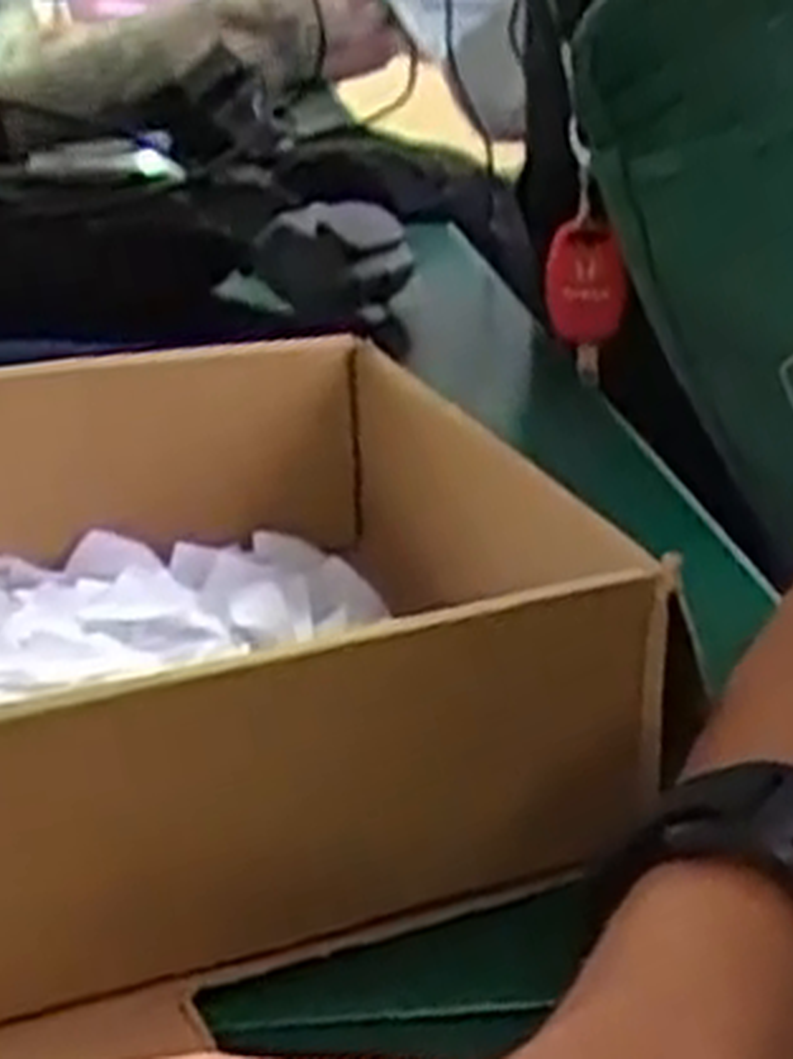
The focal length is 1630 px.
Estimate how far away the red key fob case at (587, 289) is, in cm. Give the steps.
Opposite edges: (588, 216), (593, 345)
Real size ≈ 5.7 cm
Apparent size = √((593 − 588)² + (345 − 216)²) = 129 px
Distance = focal length × real size ÷ apparent size = 1630 × 5.7 ÷ 129 = 72.0 cm
